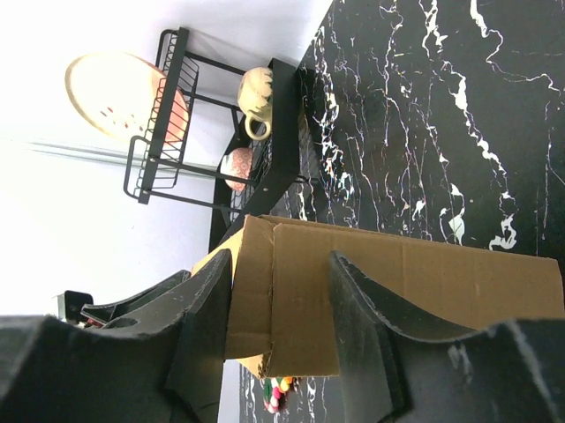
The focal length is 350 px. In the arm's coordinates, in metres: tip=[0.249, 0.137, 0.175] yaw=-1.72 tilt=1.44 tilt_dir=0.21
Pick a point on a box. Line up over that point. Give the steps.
Box: at (475, 288)
Going straight down, the gripper lands at: (282, 260)
Error right in the image: about 0.013 m
Error up in the image: about -0.011 m
Image right, in the arm's axes = (cos(yaw), sin(yaw)) = (cos(-1.72), sin(-1.72)) = (-0.149, -0.989)
Image up, in the arm's axes = (-sin(yaw), cos(yaw)) = (0.989, -0.149)
Move = error right * image right + error up * image up = 0.013 * (-0.149, -0.989) + (-0.011) * (0.989, -0.149) = (-0.013, -0.011) m
Goal = tip + move = (0.249, 0.137) + (-0.013, -0.011) = (0.236, 0.126) m
Length of the move = sqrt((-0.013)^2 + (-0.011)^2) = 0.017 m
Lined up before the move (within 0.02 m)? 0.017 < 0.02, so yes
